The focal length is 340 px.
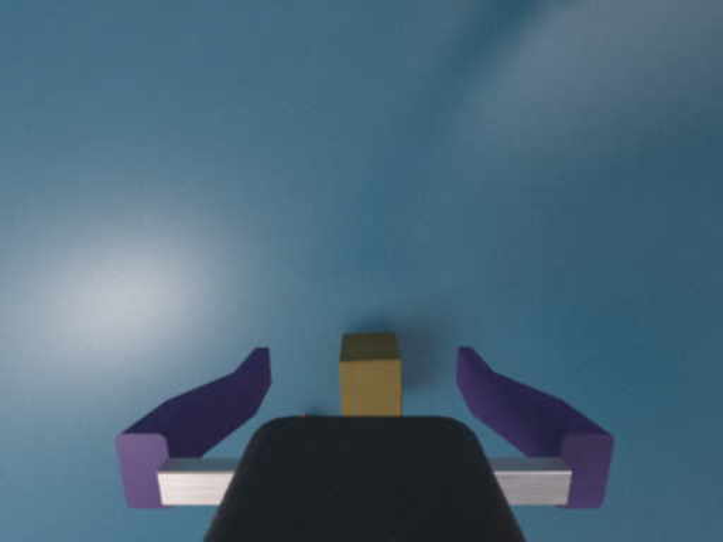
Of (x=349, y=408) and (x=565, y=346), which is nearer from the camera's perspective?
(x=349, y=408)

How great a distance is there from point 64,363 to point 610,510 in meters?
0.503

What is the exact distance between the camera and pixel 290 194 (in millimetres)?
253

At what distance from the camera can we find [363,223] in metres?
0.257

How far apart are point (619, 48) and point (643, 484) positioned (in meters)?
0.367

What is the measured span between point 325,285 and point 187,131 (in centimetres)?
15.1

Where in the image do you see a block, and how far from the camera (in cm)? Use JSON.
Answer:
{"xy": [370, 374], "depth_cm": 22.8}

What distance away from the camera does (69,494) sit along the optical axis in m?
0.307

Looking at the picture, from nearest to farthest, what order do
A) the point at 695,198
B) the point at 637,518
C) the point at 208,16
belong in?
the point at 208,16 → the point at 695,198 → the point at 637,518

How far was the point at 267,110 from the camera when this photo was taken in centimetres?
24.1

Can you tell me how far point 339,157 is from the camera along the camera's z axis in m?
0.247

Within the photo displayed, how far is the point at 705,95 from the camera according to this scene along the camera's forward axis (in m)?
0.239

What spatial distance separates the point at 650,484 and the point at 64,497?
537 mm

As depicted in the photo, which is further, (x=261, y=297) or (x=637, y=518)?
(x=637, y=518)

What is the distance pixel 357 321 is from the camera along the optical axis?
0.898ft

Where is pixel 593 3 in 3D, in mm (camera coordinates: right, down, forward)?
(157, -181, 227)

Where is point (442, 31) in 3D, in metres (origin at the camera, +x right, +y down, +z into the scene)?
(0.056, -0.164, 0.231)

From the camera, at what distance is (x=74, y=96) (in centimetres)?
23.8
